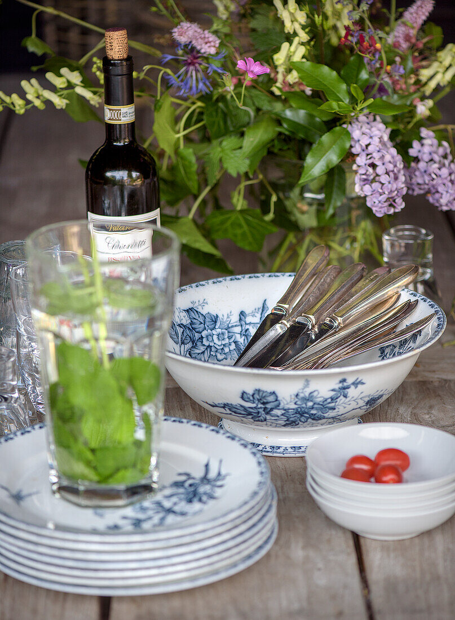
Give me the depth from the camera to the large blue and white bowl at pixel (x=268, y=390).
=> About 103.6 centimetres from the camera.
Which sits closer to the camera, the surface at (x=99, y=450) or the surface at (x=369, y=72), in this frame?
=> The surface at (x=99, y=450) is nearer.
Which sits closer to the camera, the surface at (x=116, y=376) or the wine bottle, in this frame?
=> The surface at (x=116, y=376) is nearer the lens.
